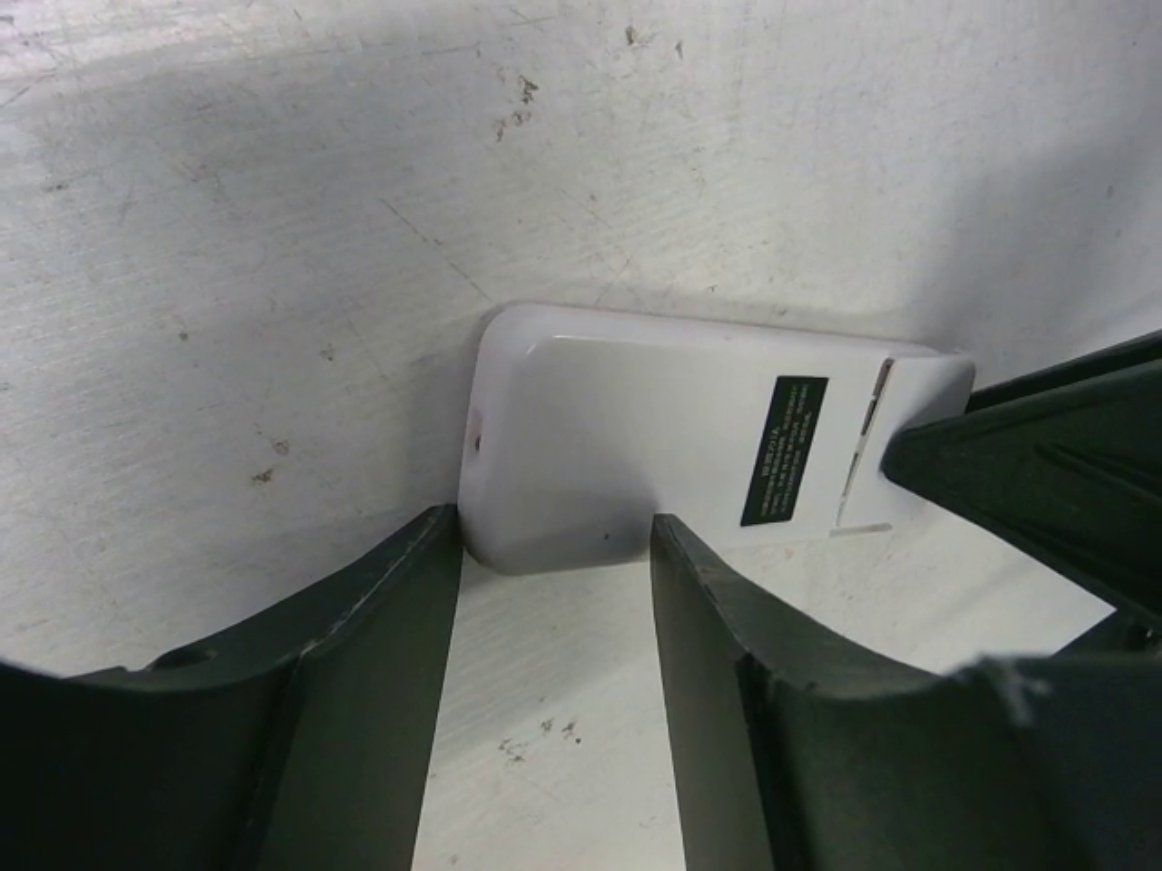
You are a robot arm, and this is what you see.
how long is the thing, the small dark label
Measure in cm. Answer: It measures roughly 3.6 cm.
